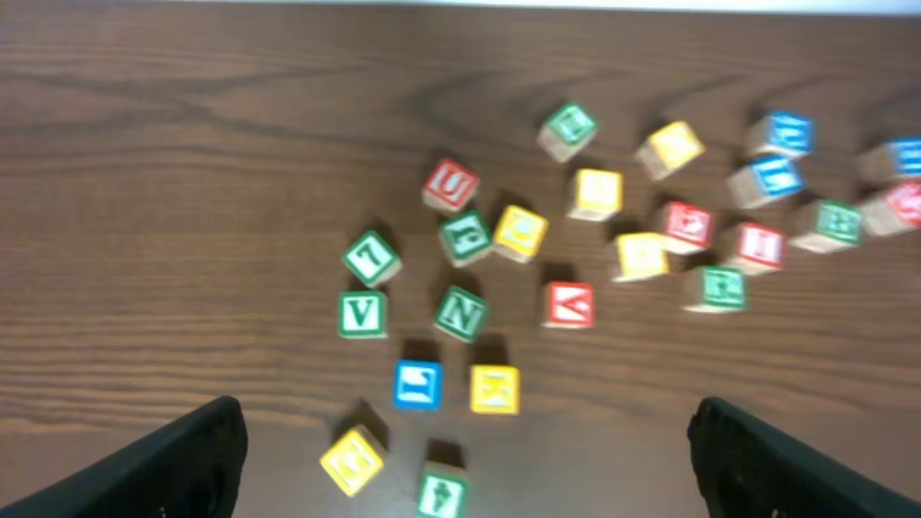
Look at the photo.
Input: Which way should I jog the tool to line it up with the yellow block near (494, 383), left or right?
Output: right
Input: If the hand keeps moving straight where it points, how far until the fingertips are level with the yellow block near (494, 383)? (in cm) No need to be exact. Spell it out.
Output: eighteen centimetres
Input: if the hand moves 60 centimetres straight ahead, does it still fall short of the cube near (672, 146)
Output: nope
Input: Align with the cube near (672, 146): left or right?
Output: right
